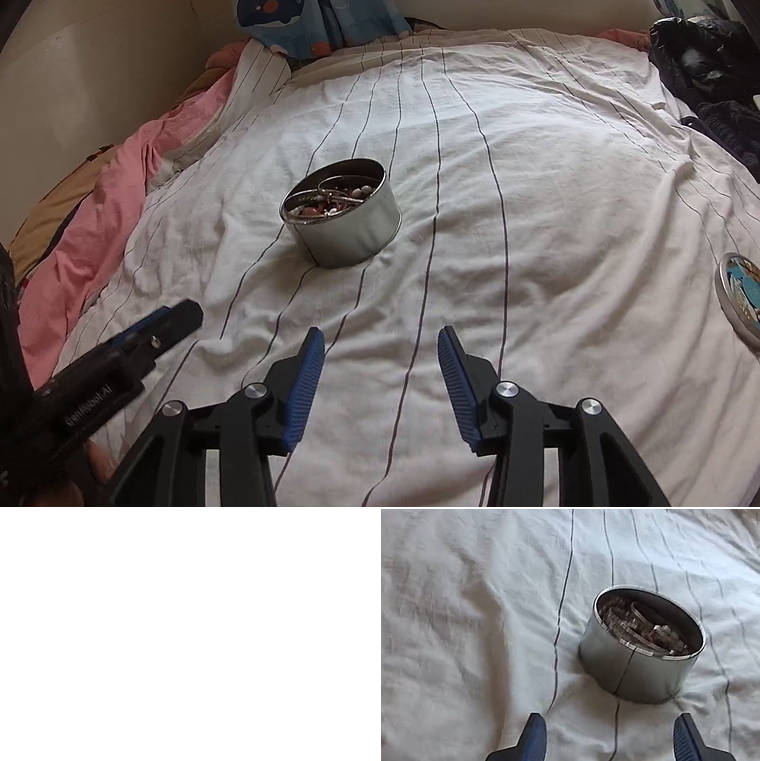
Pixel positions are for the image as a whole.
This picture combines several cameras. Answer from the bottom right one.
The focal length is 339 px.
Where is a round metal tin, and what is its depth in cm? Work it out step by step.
Position in the image: (642, 653)
Edge pixels: (588, 622), (690, 670)
Size in pixels = √((690 − 588)² + (670 − 622)²) = 113 px
Actual size ≈ 8.6 cm
Depth = focal length × actual size / size in pixels = 339 × 8.6 / 113 = 25.8 cm
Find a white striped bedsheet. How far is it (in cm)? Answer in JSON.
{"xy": [391, 637], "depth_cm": 19.7}
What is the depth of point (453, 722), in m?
0.173
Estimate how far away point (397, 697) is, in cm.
16.7
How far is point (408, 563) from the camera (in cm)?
24.5
